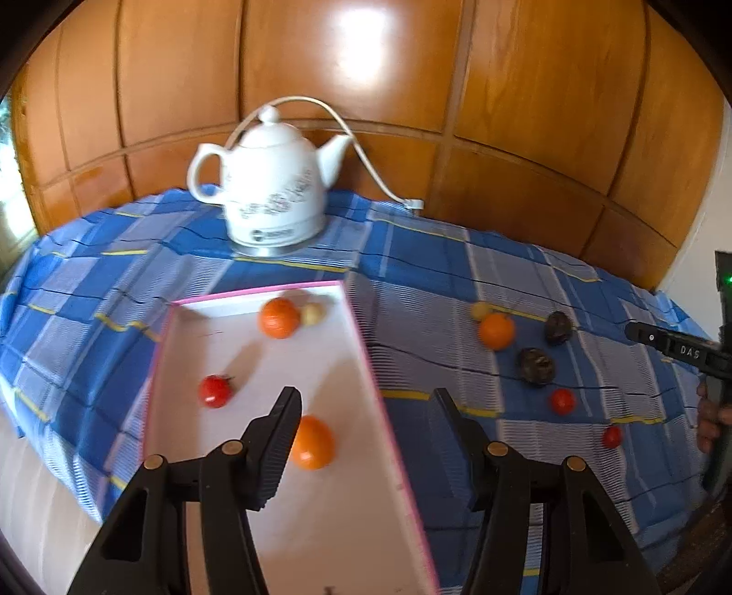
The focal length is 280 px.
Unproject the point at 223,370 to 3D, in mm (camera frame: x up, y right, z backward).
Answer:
(-48, -129, -233)

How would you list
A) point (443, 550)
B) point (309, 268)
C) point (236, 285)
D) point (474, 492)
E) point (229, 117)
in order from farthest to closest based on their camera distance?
point (229, 117) → point (309, 268) → point (236, 285) → point (443, 550) → point (474, 492)

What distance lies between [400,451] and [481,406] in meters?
0.091

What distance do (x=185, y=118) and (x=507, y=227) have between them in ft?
2.345

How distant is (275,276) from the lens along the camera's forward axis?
0.332 m

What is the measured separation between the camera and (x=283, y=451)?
0.277 ft

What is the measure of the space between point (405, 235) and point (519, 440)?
333 mm

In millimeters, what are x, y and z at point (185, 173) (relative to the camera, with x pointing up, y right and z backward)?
(333, -407, -485)

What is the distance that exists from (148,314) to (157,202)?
0.433 m

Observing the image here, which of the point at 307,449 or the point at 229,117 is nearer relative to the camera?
the point at 307,449

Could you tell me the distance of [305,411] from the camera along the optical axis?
21.6cm

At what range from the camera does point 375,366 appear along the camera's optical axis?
0.820 ft

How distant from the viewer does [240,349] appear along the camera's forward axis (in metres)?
0.251

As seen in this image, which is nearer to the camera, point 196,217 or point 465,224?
point 196,217

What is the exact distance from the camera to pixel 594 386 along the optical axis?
0.856 ft

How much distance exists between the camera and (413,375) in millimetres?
242

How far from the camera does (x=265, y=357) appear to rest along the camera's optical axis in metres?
0.249
